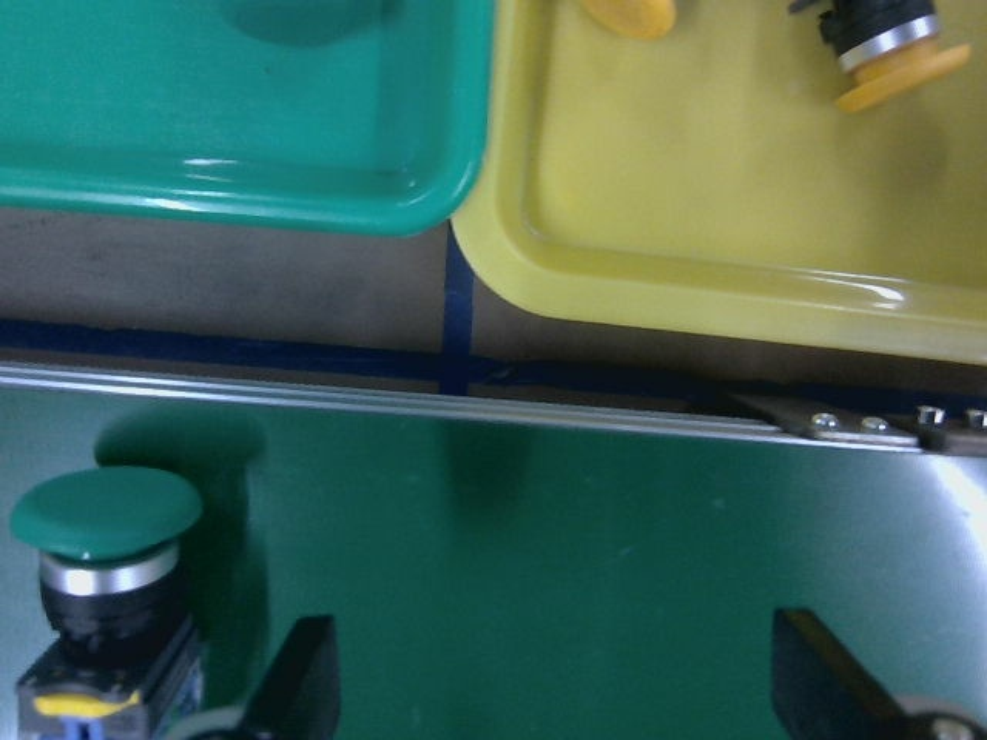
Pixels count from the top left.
wrist cam: the yellow tray seen at <680, 184> above or below the jaws' center line, how far
(Unit: m) Leave out the unit. Use signs: + is up.
Answer: 0.111
What's the lateral misalignment of the green tray seen at <310, 114> relative to the jaws, in m? Leave out the unit. Use signs: + is right.
Answer: -0.071
Does the yellow tray seen at <680, 184> lie on the left-hand or right-hand side of the gripper?
Answer: right
Report fingertip-to-green button range. (Unit: m) Leave out the unit.
Answer: 0.107
Which way, up or down in the wrist camera picture, should the jaws move so they point straight at the green tray seen at <310, 114>?
Answer: up
